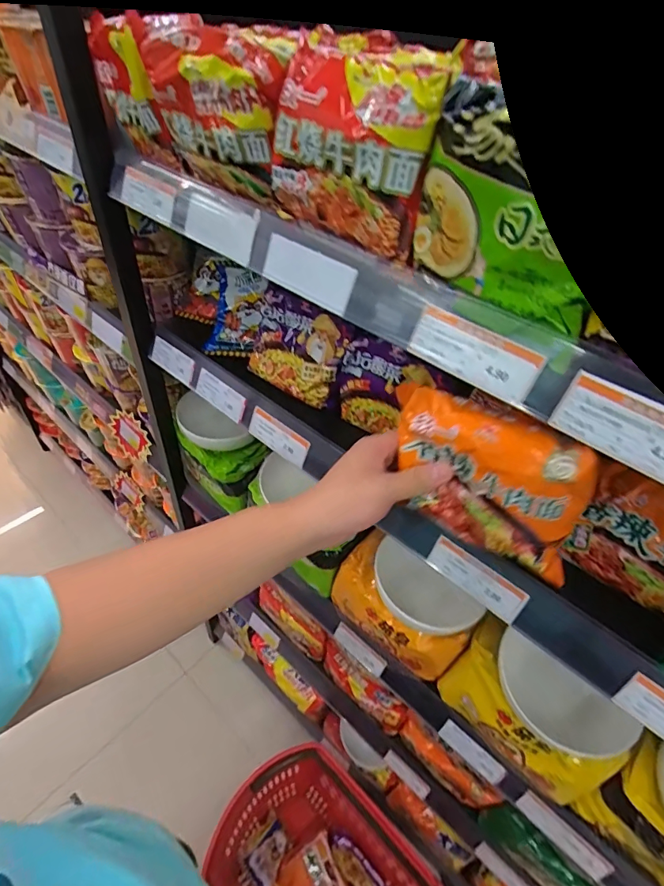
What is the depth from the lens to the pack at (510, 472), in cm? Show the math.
Edge pixels: (396, 389), (596, 487)
Actual size parallel to the image plane: about 17.9 cm
Size in pixels = sqrt((596 - 396)^2 + (487 - 389)^2) = 223 px
Focal length: about 450 px
Depth = focal length * actual size / size in pixels = 450 * 17.9 / 223 = 36.1 cm
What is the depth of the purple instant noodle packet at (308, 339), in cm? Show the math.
Edge pixels: (249, 354), (338, 399)
Actual size parallel to the image plane: about 12.7 cm
Size in pixels = sqrt((338 - 249)^2 + (399 - 354)^2) = 100 px
Depth = focal length * actual size / size in pixels = 450 * 12.7 / 100 = 57.1 cm
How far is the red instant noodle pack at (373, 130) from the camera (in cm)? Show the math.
Edge pixels: (390, 32), (342, 239)
Actual size parallel to the image plane: about 15.4 cm
Size in pixels = sqrt((390 - 342)^2 + (239 - 32)^2) = 212 px
Depth = focal length * actual size / size in pixels = 450 * 15.4 / 212 = 32.7 cm
